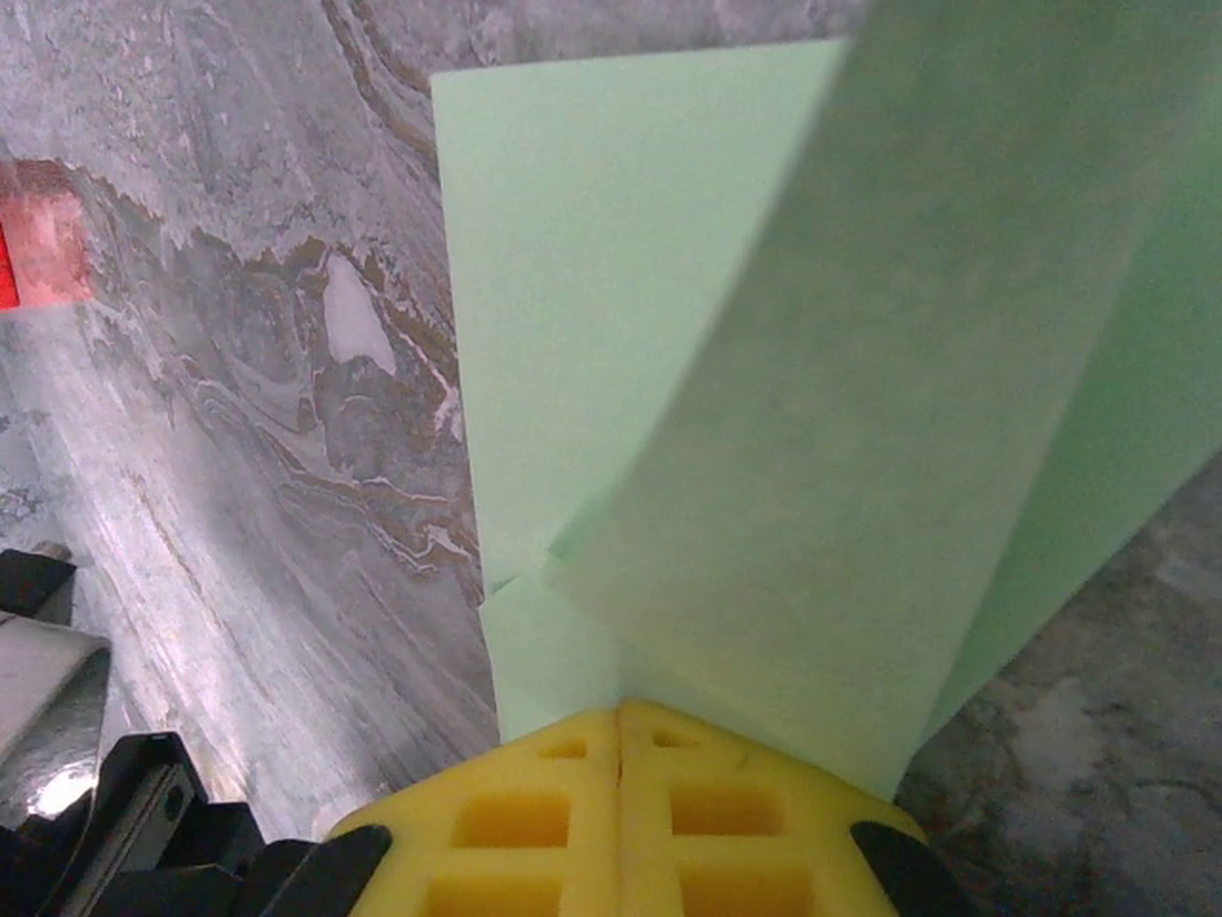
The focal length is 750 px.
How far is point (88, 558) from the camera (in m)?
0.47
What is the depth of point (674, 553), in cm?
7.8
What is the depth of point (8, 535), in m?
0.53
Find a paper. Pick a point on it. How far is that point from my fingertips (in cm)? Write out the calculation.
Where the fingertips would meet: pixel (622, 741), depth ≈ 9.3 cm
Paper: pixel (774, 358), depth ≈ 6.3 cm
Ahead = object depth - fingertip depth = 6.3 - 9.3 = -3.0 cm
Right of the fingertips ≈ 1.2 cm
Down from the fingertips ≈ -4.4 cm
Distance = √(ahead² + right² + down²) = √((-3.0)² + 1.2² + (-4.4)²) = 5.5 cm
